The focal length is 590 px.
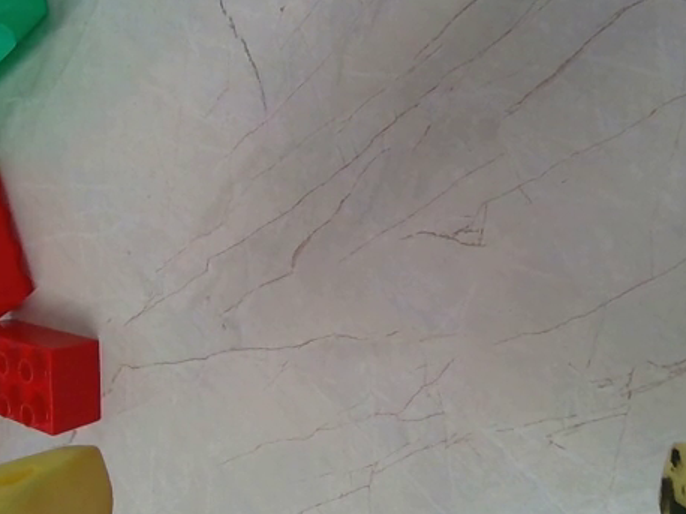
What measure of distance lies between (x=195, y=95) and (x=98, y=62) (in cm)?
5.3

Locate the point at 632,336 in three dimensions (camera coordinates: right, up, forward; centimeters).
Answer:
(6.1, -1.7, 12.1)

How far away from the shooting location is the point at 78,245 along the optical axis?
230mm

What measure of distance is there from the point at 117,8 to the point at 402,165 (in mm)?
127

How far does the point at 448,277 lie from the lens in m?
0.14

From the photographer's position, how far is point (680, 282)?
0.12 meters

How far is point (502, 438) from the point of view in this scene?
0.14 metres

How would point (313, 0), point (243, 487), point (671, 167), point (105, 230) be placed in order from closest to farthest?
point (671, 167) → point (313, 0) → point (243, 487) → point (105, 230)

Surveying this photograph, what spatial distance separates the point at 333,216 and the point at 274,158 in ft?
0.09

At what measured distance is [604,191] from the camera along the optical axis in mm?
122

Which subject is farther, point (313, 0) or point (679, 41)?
point (313, 0)

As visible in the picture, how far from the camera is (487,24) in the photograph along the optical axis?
0.438 feet

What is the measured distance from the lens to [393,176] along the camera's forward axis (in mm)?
150

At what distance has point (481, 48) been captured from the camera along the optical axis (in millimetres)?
135

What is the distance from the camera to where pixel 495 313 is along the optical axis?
138mm

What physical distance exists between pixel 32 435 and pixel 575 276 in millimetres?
239

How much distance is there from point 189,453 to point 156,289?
5.7cm

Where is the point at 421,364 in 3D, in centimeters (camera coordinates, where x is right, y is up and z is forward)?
(2.0, -2.8, 15.0)

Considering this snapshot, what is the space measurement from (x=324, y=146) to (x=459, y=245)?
0.05 metres

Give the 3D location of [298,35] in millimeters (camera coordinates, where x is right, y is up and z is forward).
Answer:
(-12, 62, 164)

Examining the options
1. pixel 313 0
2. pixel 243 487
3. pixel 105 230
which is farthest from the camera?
pixel 105 230

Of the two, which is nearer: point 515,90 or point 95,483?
point 95,483

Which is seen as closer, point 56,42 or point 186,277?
point 186,277
